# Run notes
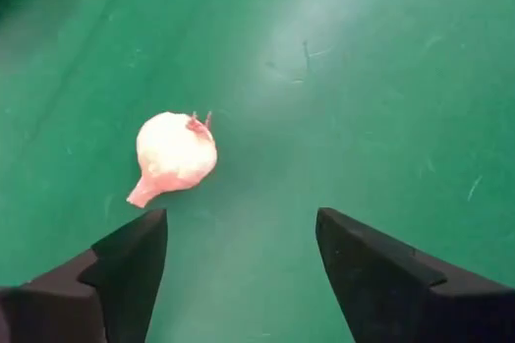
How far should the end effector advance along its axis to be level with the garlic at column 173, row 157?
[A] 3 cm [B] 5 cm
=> [B]
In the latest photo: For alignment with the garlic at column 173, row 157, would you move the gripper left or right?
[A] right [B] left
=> [B]
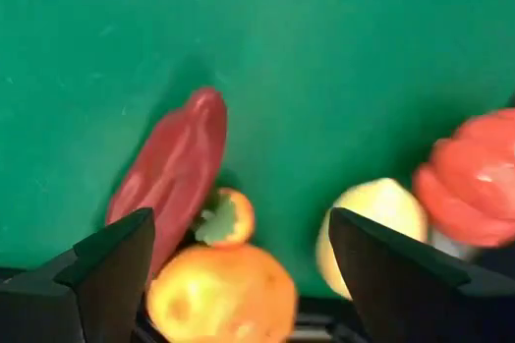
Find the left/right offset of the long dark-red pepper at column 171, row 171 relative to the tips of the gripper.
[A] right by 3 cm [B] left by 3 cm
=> [B]
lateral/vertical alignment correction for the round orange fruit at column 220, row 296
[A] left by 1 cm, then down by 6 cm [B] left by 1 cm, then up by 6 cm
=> [A]
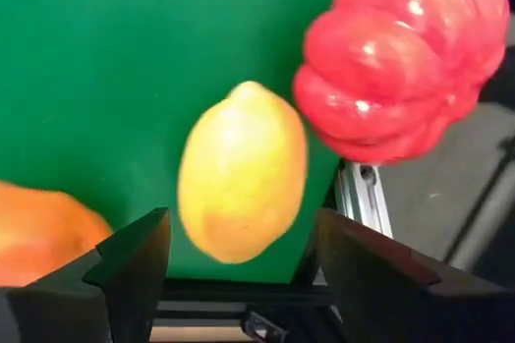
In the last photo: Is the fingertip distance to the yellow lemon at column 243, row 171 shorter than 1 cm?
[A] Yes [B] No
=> [B]
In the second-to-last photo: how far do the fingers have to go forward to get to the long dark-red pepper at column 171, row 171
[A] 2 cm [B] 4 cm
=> [B]
